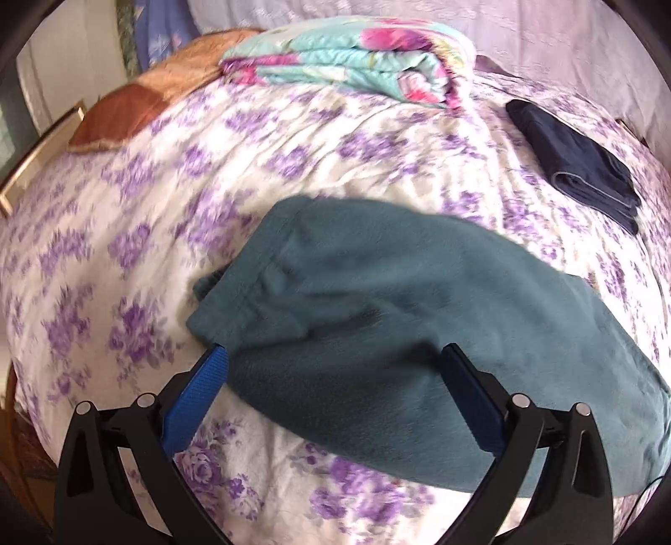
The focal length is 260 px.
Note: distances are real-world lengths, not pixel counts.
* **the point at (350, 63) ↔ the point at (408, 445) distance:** 44 cm
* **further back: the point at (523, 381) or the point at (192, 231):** the point at (192, 231)
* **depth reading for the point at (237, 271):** 13 cm
